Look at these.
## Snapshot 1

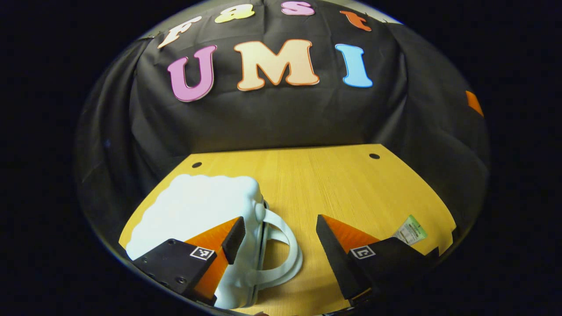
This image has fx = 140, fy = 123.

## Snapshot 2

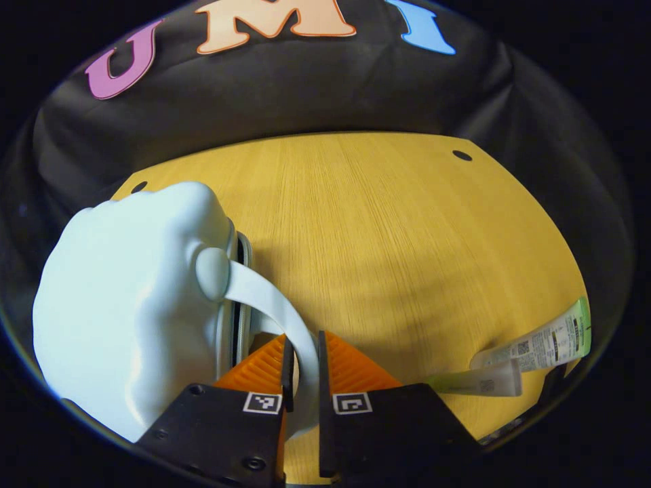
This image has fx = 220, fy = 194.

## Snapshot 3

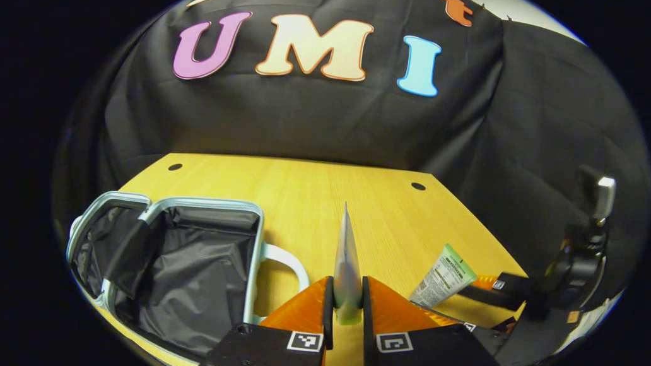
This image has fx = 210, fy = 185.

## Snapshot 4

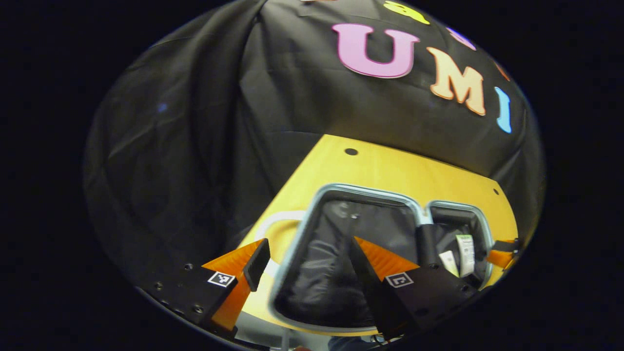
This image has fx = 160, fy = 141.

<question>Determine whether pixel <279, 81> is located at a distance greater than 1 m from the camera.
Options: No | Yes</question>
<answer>No</answer>
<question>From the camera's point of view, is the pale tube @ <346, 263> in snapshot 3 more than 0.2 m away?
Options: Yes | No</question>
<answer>No</answer>
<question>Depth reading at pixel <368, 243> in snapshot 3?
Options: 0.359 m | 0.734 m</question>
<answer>0.359 m</answer>
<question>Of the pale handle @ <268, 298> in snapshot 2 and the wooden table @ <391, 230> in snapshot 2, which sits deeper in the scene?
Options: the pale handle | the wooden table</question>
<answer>the wooden table</answer>
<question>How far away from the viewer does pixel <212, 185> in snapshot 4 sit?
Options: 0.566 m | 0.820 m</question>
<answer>0.566 m</answer>
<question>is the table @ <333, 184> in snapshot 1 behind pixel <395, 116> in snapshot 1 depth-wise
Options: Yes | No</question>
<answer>No</answer>
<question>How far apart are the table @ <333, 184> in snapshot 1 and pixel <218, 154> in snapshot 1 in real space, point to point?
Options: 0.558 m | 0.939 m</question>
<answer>0.558 m</answer>
